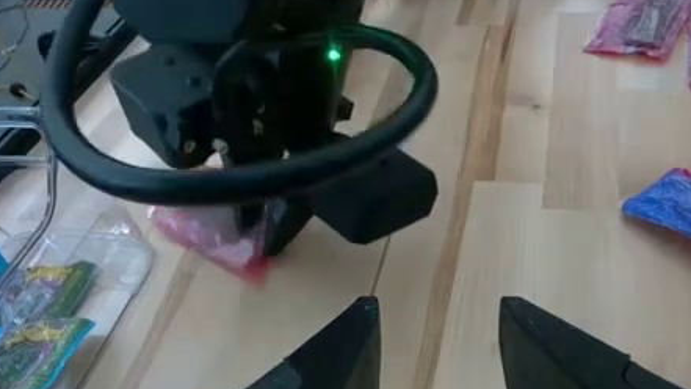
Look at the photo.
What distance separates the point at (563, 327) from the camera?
8.4 centimetres.
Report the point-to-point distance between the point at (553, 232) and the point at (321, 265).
13.8 centimetres.
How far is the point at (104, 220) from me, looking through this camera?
39.3 centimetres.
